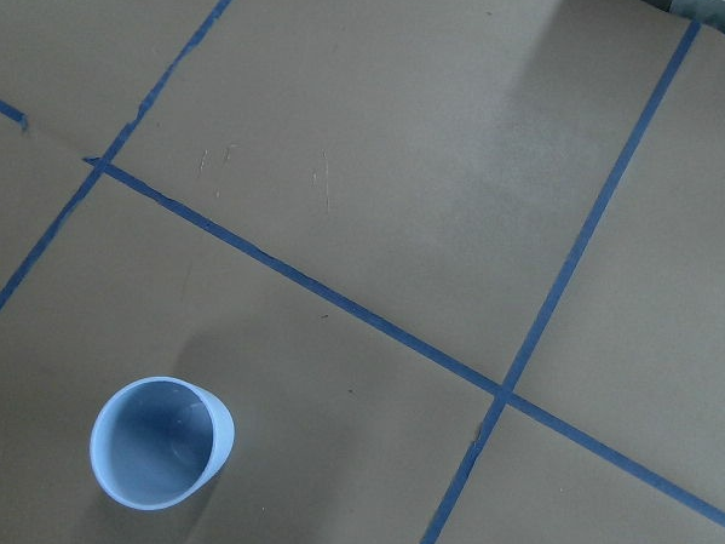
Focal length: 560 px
Determine the distance from pixel x=364, y=330 to pixel x=552, y=87. Answer in centimeters. Return JSON.
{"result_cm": 28}
Determine the distance from pixel x=41, y=376 to pixel x=581, y=464. Answer in centimeters. Return JSON.
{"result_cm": 44}
Determine the distance from pixel x=425, y=427 to pixel x=363, y=28. Answer in centimeters. Return JSON.
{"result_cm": 37}
How much distance separates the camera from pixel x=41, y=376 in centimeters? Return JSON.
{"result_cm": 45}
